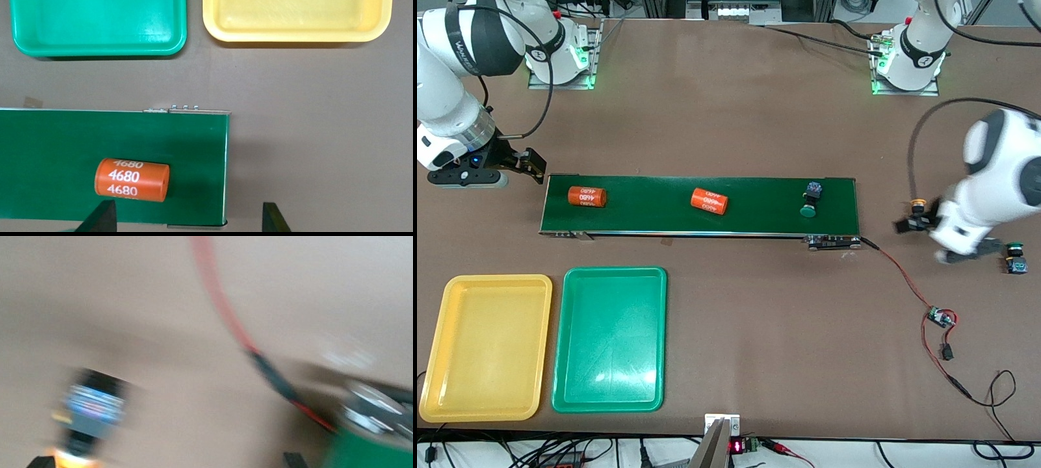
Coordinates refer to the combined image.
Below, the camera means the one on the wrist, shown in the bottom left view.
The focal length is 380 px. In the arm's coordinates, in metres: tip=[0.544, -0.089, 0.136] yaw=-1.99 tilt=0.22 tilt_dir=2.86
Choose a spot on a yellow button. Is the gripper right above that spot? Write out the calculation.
Yellow button: pixel (77, 466)
Where the gripper would land: (176, 342)
Gap right in the image ≈ -0.080 m
Gap up in the image ≈ -0.088 m
Image right, in the arm's axes = (cos(yaw), sin(yaw)) = (cos(-1.99), sin(-1.99)) = (-0.407, -0.913)
Image up, in the arm's axes = (-sin(yaw), cos(yaw)) = (0.913, -0.407)
Move = gap right × image right + gap up × image up = -0.080 × (-0.407, -0.913) + (-0.088) × (0.913, -0.407) = (-0.048, 0.109) m
New position = tip + move = (0.544, -0.089) + (-0.048, 0.109) = (0.496, 0.020) m
Length of the move = √((-0.048)² + 0.109²) = 0.119 m
Lined up (within 0.02 m)? 0.119 ≥ 0.02, so no
